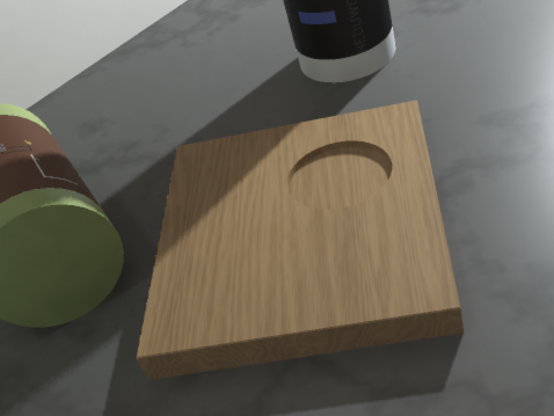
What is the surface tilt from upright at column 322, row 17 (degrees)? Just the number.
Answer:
0
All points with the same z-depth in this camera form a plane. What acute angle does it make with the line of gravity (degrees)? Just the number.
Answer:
39
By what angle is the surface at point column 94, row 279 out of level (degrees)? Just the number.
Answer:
90
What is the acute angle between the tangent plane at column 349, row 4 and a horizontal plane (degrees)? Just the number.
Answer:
90
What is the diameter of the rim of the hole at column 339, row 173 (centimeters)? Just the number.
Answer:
5.0
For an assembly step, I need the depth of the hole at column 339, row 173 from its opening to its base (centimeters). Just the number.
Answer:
0.4
